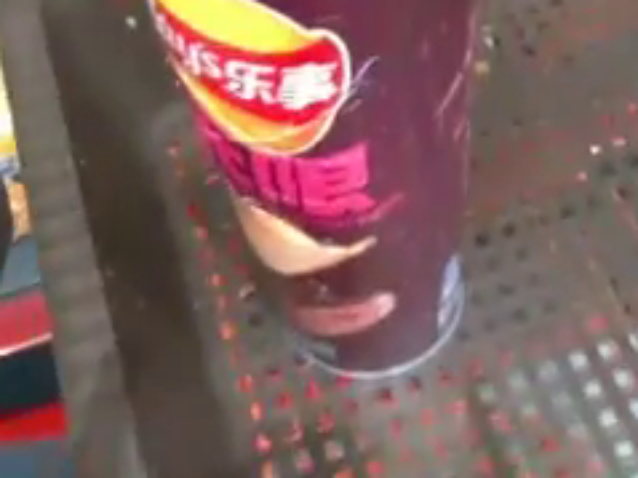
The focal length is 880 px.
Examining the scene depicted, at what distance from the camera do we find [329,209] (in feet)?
0.710

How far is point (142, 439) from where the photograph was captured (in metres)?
0.241

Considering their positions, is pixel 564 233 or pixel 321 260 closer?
pixel 321 260

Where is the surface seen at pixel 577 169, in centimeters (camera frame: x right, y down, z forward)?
(10.5, -2.8, 35.6)

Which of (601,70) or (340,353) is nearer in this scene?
(340,353)

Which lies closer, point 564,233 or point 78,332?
point 78,332

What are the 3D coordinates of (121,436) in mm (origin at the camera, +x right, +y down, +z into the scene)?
(-54, 54, 236)

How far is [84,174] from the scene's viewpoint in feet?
0.942

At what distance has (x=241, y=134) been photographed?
19.9 centimetres

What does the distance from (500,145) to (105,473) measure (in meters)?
0.213

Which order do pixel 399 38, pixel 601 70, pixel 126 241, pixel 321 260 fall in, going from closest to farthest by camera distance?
pixel 399 38 → pixel 321 260 → pixel 126 241 → pixel 601 70

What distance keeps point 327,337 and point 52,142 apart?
0.368ft

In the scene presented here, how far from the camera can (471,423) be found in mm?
311

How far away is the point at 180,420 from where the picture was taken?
0.907 ft

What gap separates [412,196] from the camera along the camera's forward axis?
0.226 meters

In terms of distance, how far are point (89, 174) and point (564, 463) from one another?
190mm

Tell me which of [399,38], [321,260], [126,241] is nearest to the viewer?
[399,38]

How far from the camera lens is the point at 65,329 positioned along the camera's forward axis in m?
0.252

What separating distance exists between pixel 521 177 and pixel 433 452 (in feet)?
0.390

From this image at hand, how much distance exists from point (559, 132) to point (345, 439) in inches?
6.16

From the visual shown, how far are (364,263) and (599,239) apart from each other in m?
0.139

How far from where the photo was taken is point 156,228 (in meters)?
0.343

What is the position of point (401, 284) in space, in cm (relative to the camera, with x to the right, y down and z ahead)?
(2.4, 1.3, 26.0)
